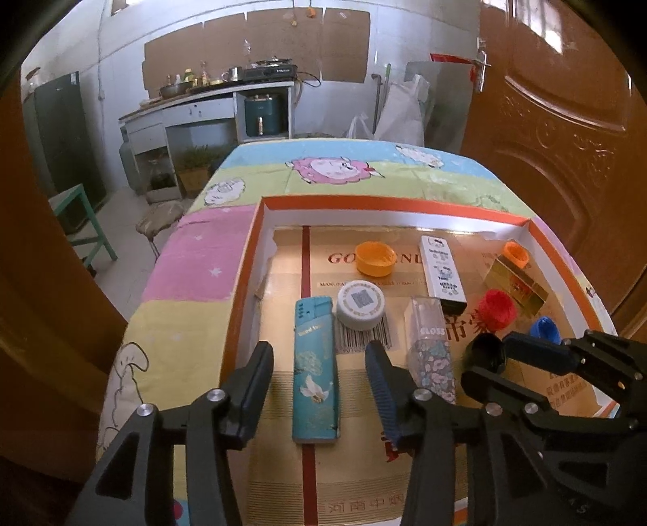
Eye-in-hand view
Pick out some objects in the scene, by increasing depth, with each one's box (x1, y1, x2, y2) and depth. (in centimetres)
- floral lip gloss box: [292, 296, 339, 443], 10.8 cm
- floral lip gloss box: [405, 297, 456, 403], 11.5 cm
- white round cap: [336, 280, 385, 331], 14.4 cm
- red bottle cap: [478, 289, 517, 333], 14.6 cm
- white rectangular box: [420, 236, 467, 315], 15.7 cm
- gold small box: [485, 255, 548, 316], 17.1 cm
- orange bottle cap: [355, 241, 397, 277], 17.9 cm
- orange bottle cap: [503, 241, 529, 269], 19.9 cm

